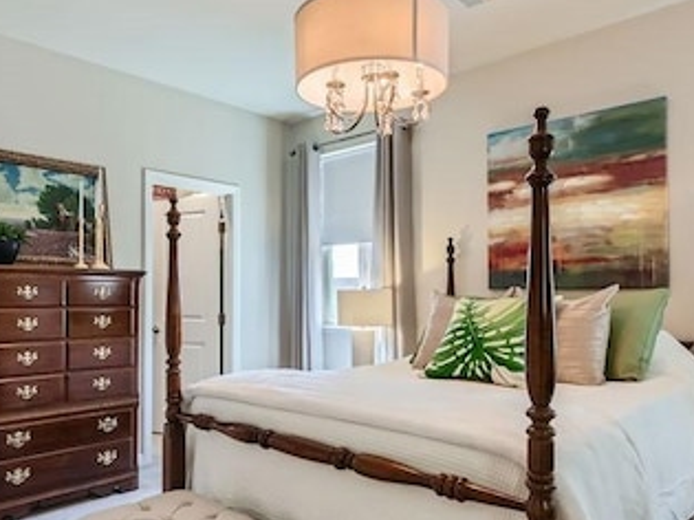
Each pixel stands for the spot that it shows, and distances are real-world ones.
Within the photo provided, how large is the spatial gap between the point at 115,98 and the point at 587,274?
3386 mm

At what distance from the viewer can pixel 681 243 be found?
11.1 ft

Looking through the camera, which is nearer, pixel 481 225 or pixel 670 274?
pixel 670 274

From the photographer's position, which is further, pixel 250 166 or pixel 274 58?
pixel 250 166

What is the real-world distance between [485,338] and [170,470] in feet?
5.22

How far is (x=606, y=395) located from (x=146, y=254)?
3307mm

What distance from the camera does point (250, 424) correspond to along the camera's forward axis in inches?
87.7

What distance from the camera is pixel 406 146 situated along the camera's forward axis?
452 centimetres

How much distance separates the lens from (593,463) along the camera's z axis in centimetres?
164

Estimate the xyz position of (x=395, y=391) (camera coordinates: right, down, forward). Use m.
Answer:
(0.19, 0.54, 2.40)

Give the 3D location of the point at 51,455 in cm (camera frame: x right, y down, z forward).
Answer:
(-171, 113, 329)

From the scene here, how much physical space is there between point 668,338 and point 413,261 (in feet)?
6.06

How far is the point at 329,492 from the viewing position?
1.87 metres

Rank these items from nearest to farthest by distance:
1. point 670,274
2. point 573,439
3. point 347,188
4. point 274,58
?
point 573,439
point 670,274
point 274,58
point 347,188

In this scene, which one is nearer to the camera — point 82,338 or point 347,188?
point 82,338

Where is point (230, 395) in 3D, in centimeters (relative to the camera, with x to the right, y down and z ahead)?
(-48, 56, 236)

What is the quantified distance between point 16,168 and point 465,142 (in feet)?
9.76

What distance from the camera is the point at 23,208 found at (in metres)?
3.72

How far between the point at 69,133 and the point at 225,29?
1.29 m

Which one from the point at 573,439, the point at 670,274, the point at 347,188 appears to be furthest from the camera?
the point at 347,188

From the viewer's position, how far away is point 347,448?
186cm

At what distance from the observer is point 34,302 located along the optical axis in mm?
3295

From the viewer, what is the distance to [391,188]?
449 centimetres
